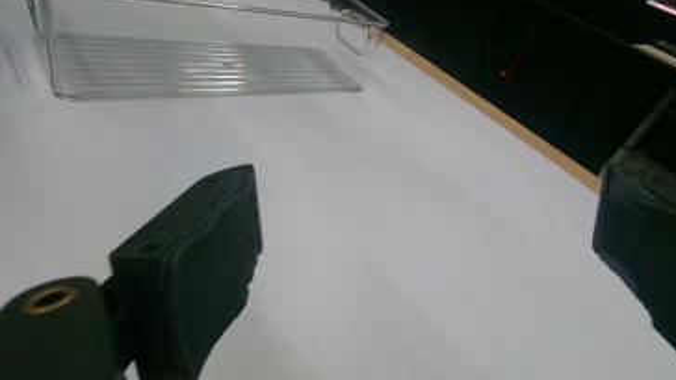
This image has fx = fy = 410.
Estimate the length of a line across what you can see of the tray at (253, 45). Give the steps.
True size ≈ 25.7 cm
Opposite edges: (32, 17), (379, 17)
Size in the image = 379 − 32 = 347 px
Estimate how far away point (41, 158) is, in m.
0.210
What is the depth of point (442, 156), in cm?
36.4
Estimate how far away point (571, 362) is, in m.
0.224
